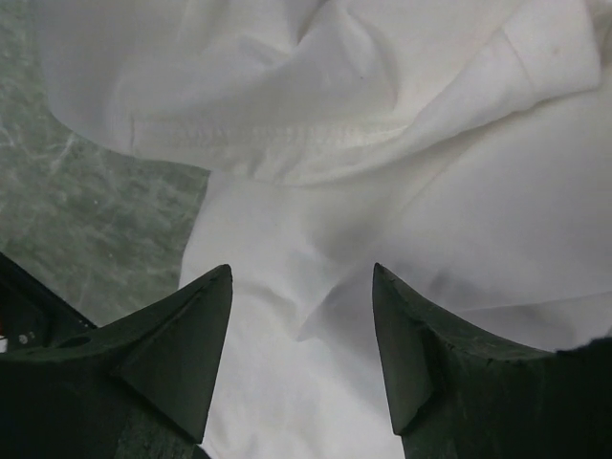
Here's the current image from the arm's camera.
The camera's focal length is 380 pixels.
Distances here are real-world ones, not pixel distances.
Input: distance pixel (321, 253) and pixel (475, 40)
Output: 4.5 inches
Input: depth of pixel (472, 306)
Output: 6.7 inches
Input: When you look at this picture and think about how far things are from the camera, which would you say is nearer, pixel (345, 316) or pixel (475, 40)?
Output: pixel (475, 40)
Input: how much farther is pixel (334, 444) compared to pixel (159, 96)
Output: 2.7 inches
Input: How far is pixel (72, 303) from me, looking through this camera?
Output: 13.4 inches
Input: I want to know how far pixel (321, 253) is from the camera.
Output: 7.5 inches
